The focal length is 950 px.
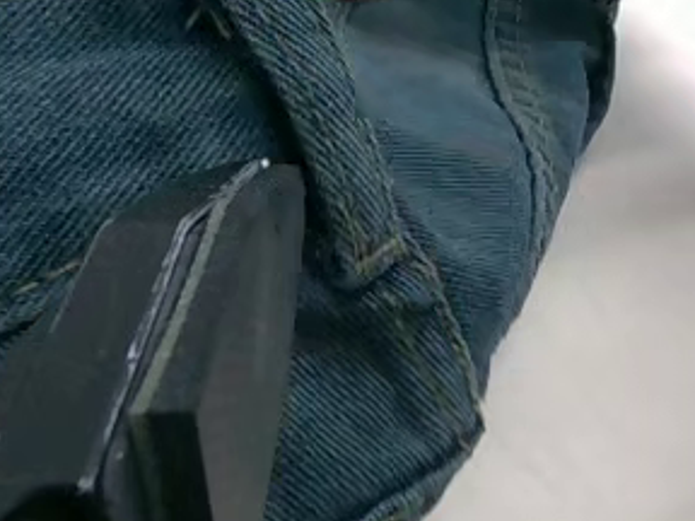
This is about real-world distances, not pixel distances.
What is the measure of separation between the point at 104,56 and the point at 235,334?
6.5cm

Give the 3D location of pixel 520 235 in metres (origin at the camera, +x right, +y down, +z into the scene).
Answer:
(0.035, -0.005, 0.194)

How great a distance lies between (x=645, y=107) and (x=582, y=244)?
0.076 metres

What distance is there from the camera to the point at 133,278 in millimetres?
70

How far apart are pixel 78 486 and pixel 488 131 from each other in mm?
162

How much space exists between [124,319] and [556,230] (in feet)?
0.587

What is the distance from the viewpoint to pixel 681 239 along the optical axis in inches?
9.95

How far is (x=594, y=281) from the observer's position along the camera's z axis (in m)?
0.229

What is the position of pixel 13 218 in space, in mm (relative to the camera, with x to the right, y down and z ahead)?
(-37, -5, 113)

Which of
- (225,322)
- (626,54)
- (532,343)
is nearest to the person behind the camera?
(225,322)

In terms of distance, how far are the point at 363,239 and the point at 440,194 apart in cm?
4.7

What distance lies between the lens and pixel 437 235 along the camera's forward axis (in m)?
0.168

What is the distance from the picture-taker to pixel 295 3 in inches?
5.10

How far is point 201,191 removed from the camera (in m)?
0.081

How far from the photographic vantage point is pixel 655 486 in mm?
199

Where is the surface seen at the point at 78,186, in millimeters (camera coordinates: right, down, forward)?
(-32, -9, 118)

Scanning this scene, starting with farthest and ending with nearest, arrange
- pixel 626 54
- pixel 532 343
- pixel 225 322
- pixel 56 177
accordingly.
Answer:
pixel 626 54, pixel 532 343, pixel 56 177, pixel 225 322

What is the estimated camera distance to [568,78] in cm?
24.3

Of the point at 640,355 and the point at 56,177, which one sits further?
the point at 640,355

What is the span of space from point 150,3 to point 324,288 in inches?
1.81

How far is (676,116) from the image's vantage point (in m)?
0.291

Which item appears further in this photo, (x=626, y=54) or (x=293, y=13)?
(x=626, y=54)

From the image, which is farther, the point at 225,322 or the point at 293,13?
the point at 293,13
